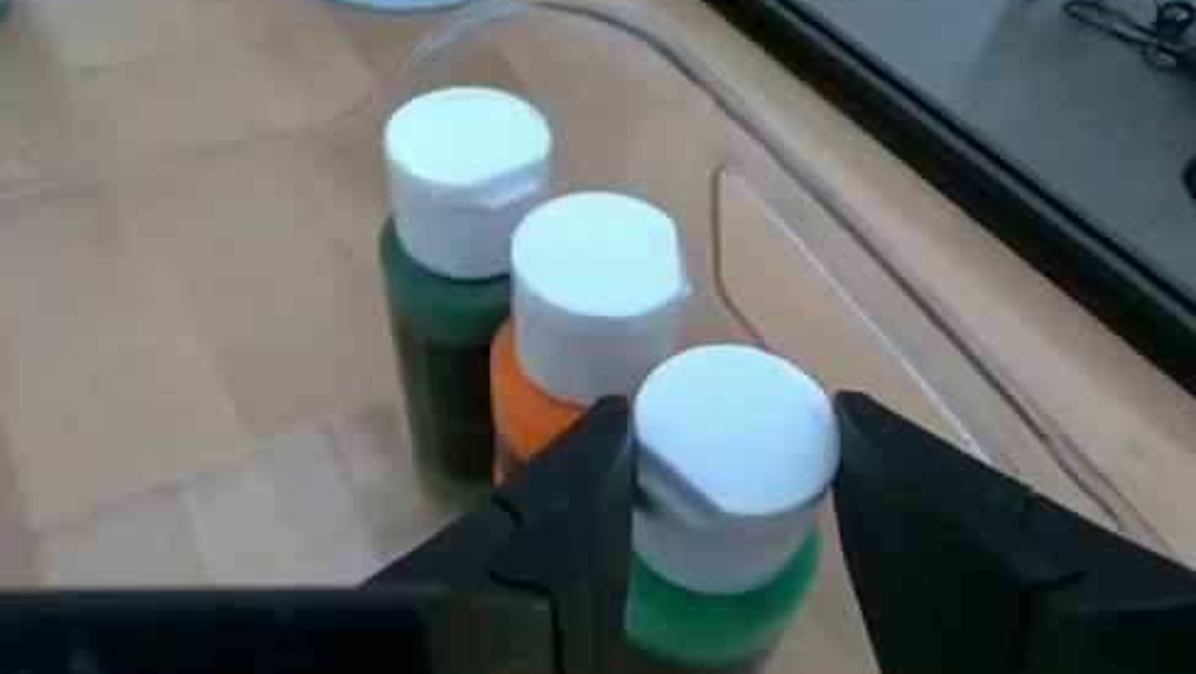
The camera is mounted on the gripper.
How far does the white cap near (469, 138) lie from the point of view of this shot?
approximately 12.3 cm
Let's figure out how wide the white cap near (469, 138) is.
approximately 2.3 cm
